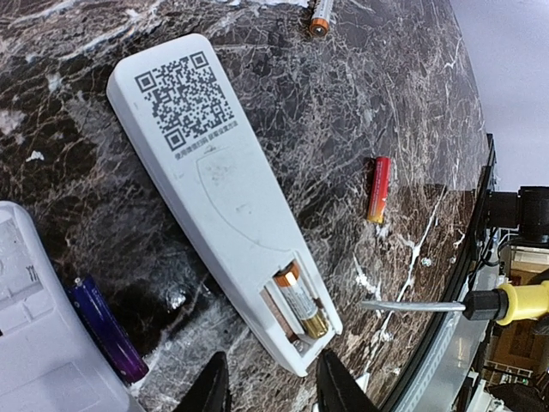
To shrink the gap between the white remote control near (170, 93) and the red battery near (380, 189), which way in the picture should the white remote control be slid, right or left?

right

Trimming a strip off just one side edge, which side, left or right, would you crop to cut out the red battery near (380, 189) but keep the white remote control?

right

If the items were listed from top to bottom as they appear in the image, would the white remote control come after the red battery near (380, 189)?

no

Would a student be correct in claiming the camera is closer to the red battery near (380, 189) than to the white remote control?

no

